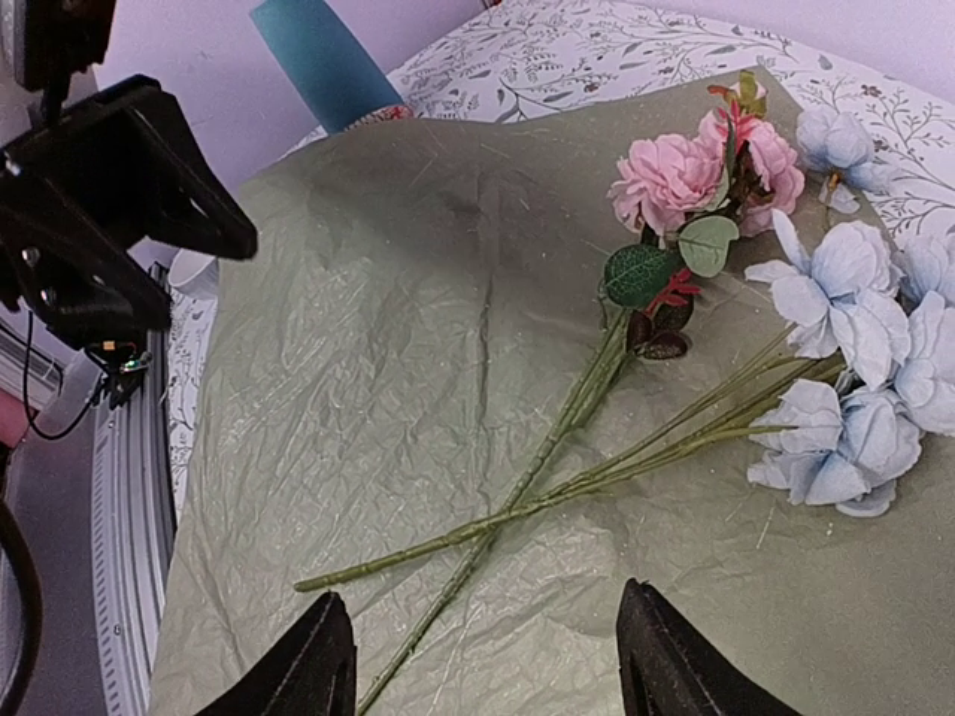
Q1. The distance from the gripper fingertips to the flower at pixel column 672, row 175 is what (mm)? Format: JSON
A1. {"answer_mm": 227}

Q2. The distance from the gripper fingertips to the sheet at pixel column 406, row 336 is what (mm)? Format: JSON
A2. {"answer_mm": 255}

